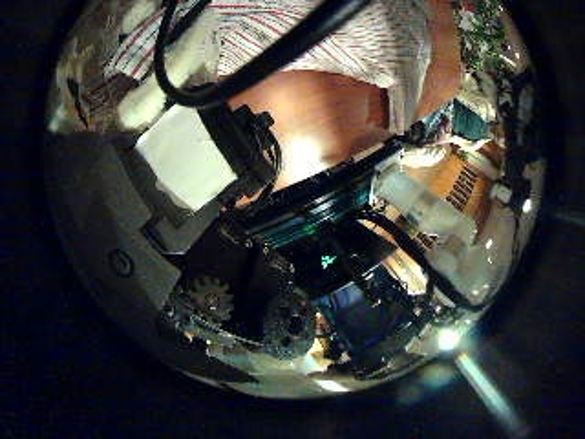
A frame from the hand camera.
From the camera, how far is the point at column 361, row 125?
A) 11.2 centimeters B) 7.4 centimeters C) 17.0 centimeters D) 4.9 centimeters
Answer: C
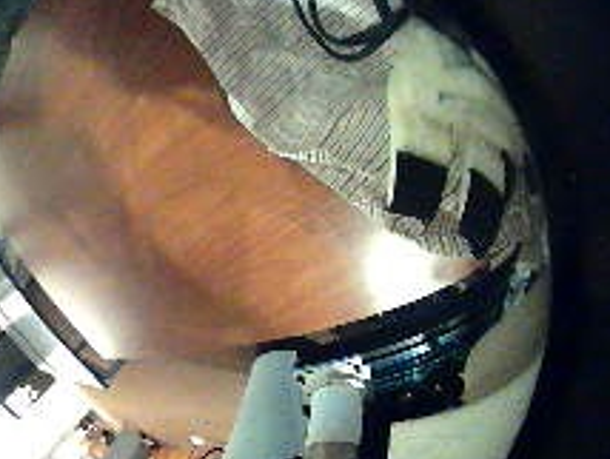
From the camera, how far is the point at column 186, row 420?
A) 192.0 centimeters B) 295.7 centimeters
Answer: A
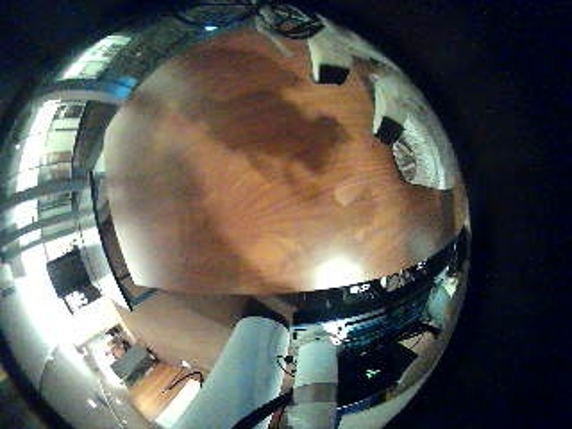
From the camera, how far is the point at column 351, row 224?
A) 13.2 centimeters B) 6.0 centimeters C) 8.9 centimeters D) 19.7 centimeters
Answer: A
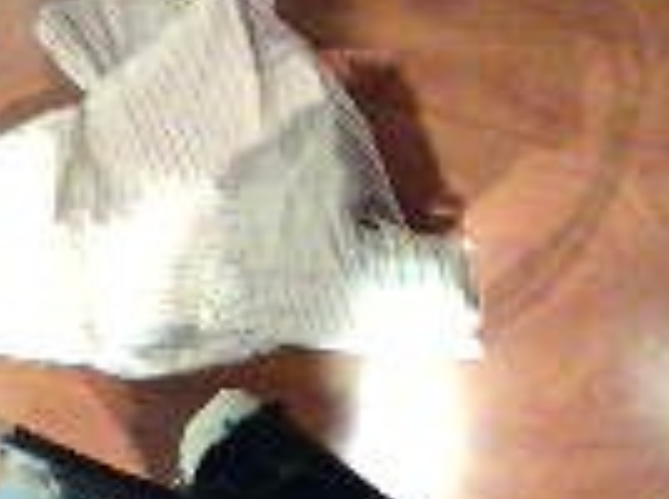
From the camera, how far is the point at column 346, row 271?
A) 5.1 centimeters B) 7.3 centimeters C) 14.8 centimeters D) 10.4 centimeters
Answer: C
